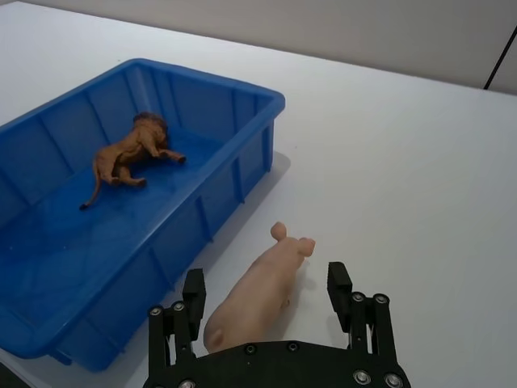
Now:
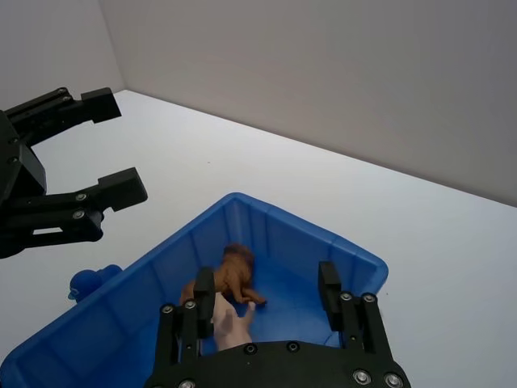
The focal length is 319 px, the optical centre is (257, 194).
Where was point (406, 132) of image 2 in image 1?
[314, 10]
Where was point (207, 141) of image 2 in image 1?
[114, 42]
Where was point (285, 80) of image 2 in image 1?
out of view
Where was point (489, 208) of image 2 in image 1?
[390, 76]
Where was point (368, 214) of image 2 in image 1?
[281, 89]
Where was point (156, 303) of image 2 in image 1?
[58, 171]
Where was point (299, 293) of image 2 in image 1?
[211, 152]
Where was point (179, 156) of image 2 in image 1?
[83, 58]
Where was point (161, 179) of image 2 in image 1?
[63, 79]
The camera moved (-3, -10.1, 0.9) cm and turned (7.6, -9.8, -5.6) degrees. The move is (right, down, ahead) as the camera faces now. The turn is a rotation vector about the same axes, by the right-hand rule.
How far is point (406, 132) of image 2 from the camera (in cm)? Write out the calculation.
In image 1: (314, 10)
Lens distortion: small
With the camera's turn undone = (314, 10) rotated by (-7.6, 9.8, 5.6) degrees = (383, 64)
Disparity in y = 64 − 132 = -68 px
Pixels from centre = 64 − 194 = -130 px
Depth = (focal length × move down − pixels from centre × move ahead) / disparity = (319 × (-10.1) − (-130) × 0.9) / (-68) = (-3221.9 − (-117)) / (-68) = -3104.9 / (-68) = 45.7 cm
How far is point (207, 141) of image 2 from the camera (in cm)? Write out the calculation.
In image 1: (114, 42)
Lens distortion: small
With the camera's turn undone = (114, 42) rotated by (-7.6, 9.8, 5.6) degrees = (193, 88)
Disparity in y = 88 − 141 = -53 px
Pixels from centre = 88 − 194 = -106 px
Depth = (focal length × move down − pixels from centre × move ahead) / disparity = (319 × (-10.1) − (-106) × 0.9) / (-53) = (-3221.9 − (-95.4)) / (-53) = -3126.5 / (-53) = 59.0 cm
